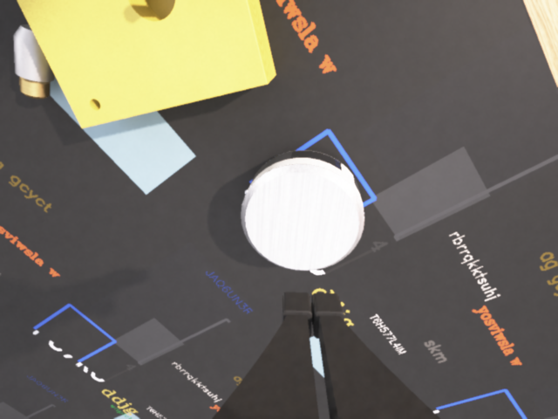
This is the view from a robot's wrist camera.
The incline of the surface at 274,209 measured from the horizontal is 0°.
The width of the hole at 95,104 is 0.7 centimeters.
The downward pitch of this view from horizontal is 60°.
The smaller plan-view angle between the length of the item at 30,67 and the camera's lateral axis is 70°.
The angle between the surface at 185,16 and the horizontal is 0°.
